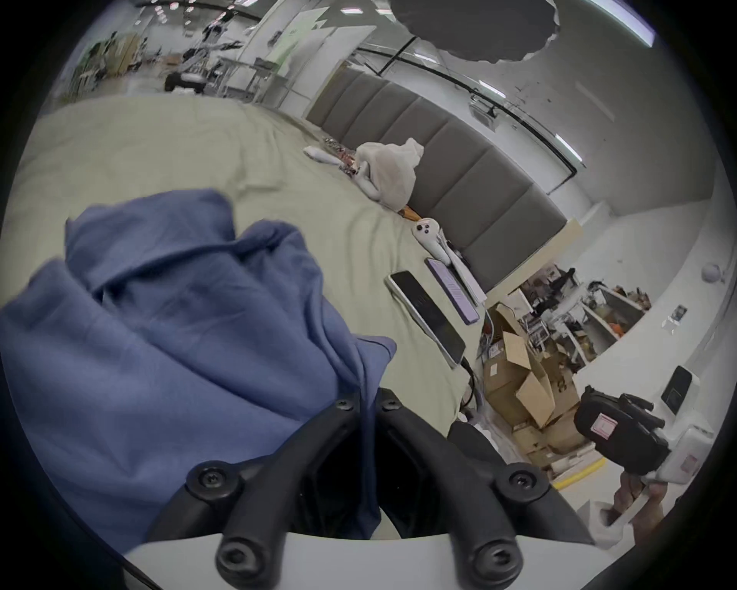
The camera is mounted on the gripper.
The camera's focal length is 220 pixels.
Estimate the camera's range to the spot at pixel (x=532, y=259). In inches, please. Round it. 20 inches from the camera.
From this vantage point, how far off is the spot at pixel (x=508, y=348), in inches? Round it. Roughly 46 inches from the viewpoint.
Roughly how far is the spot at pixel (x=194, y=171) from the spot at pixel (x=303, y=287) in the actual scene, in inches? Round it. My estimate is 9 inches.
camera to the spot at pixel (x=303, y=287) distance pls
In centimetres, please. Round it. 15 centimetres.
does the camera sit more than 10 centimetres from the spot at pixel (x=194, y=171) Yes
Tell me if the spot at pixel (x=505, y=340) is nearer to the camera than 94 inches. Yes
